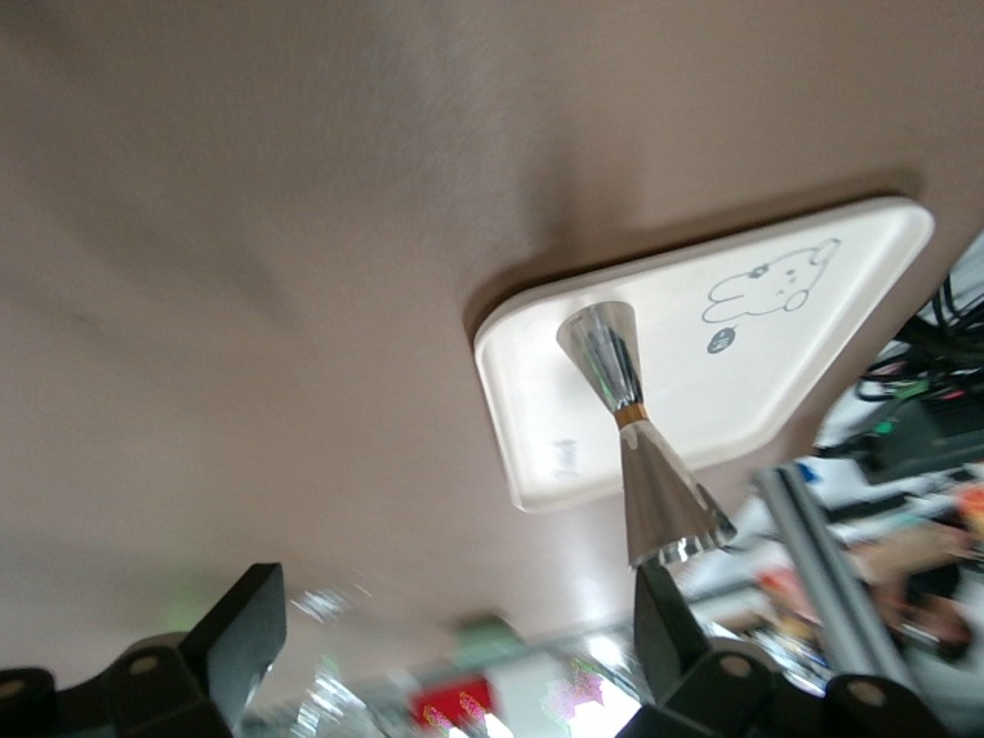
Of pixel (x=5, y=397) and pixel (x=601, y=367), pixel (x=5, y=397) is lower.
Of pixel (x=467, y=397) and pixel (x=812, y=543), pixel (x=467, y=397) is lower.
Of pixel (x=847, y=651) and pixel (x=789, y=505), pixel (x=847, y=651) is higher.
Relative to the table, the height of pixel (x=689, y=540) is 11 centimetres.
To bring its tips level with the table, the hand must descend 12 centimetres.
